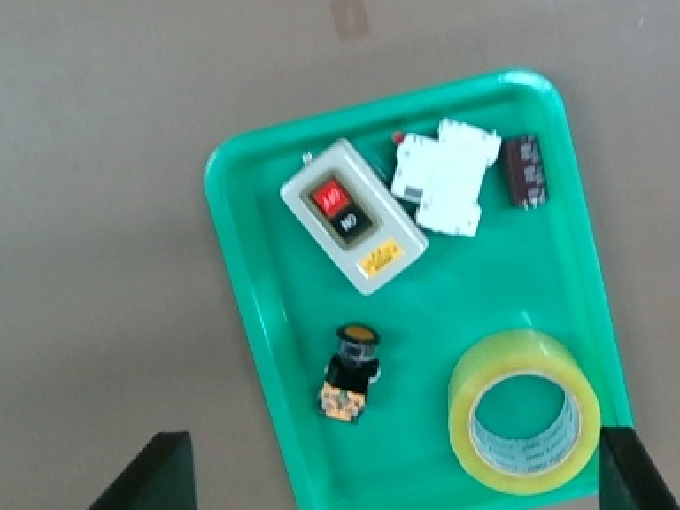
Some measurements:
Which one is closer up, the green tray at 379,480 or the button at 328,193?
the button

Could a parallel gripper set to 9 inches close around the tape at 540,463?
Yes.

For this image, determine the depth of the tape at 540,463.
Maybe 51 centimeters.

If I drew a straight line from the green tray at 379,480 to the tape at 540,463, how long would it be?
Around 13 centimeters, point to point.

